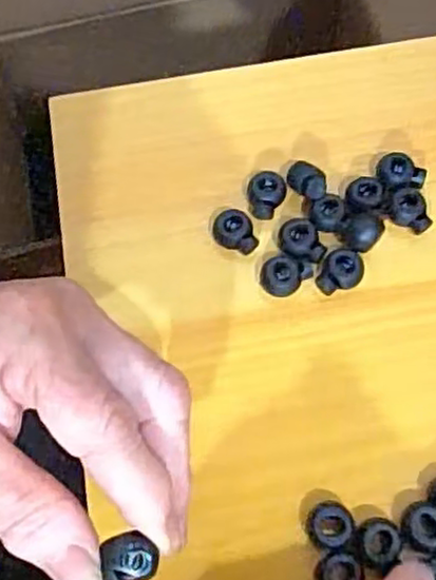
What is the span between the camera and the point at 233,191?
1.108 ft

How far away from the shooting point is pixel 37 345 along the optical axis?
20.4 centimetres

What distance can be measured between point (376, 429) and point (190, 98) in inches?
7.13

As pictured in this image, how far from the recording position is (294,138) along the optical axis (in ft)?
1.143

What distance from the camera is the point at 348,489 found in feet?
0.957

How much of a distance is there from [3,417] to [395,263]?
18.7cm

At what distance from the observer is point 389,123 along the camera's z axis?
34.9 centimetres

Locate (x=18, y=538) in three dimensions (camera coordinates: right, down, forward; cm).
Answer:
(-5.6, 6.9, 21.0)

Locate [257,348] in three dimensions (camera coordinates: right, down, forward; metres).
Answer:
(0.017, 0.025, 0.311)

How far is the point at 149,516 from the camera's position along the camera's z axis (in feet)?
0.701

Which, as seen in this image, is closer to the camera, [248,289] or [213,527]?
[213,527]

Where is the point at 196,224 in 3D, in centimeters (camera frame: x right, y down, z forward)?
(-0.9, -3.1, 33.3)

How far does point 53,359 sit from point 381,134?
21.3 centimetres

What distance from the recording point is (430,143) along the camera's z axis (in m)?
0.345

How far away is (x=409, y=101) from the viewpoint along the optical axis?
0.352 meters

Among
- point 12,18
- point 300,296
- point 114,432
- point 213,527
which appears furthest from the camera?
point 12,18

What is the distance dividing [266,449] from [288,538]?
3.4cm

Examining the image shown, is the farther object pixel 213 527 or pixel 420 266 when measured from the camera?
pixel 420 266

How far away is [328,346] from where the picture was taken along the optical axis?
311 millimetres

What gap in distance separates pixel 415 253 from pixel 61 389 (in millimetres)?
185

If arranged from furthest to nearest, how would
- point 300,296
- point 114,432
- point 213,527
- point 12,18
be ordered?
point 12,18
point 300,296
point 213,527
point 114,432
